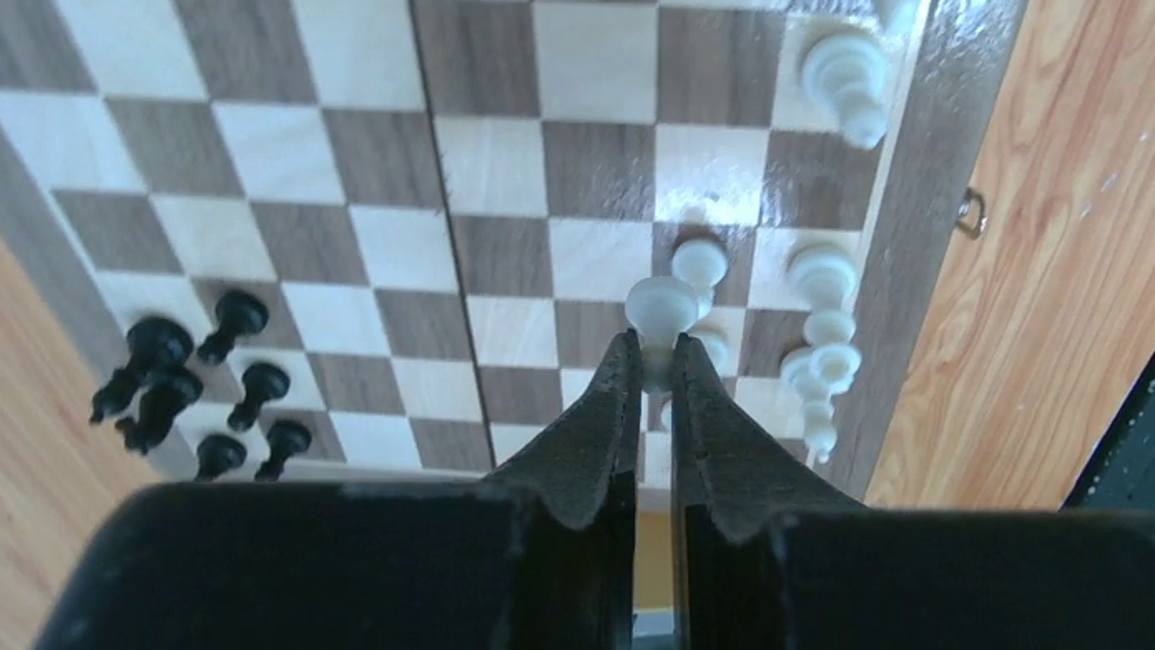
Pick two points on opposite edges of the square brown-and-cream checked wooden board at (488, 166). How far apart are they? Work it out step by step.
True span ≈ 24.2 cm
Endpoints: (24, 166), (886, 166)
Apparent span = 886 - 24 = 862 px
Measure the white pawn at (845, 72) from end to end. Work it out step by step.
True span ≈ 2.4 cm
Endpoints: (845, 34), (845, 138)
Apparent span = 138 - 34 = 104 px
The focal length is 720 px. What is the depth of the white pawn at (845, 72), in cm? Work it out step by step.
Depth = focal length * true span / apparent span = 720 * 2.4 / 104 = 16.6 cm
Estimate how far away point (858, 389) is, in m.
0.243
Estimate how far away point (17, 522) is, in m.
0.368
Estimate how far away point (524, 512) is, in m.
0.034
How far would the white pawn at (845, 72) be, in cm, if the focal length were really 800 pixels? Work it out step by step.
Depth = focal length * true span / apparent span = 800 * 2.4 / 104 = 18.5 cm
